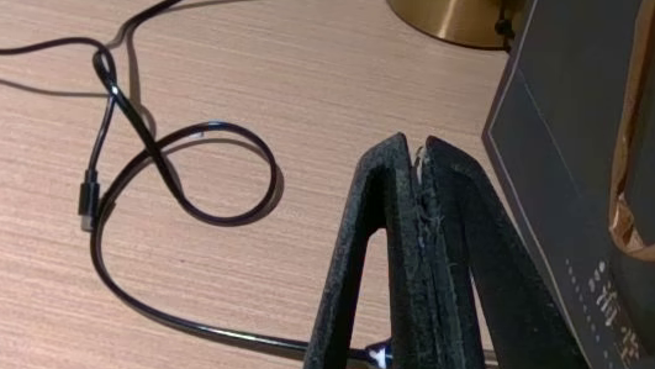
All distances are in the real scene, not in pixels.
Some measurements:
What's the as-the-crow-flies distance from the spot at pixel 318,141 to the spot at pixel 648,67? around 20.4 centimetres
is the camera less than 10 centimetres away from the spot at pixel 648,67 no
Estimate depth: the spot at pixel 133,89. around 44.3 centimetres
How much distance separates the camera from the spot at pixel 194,119? around 42.9 centimetres
Guess how far the spot at pixel 181,236 is from the lens. around 36.9 centimetres
Compared with the spot at pixel 318,141, is the spot at pixel 1,309 farther from the camera? no
Report the depth value at the spot at pixel 83,175. around 39.0 centimetres
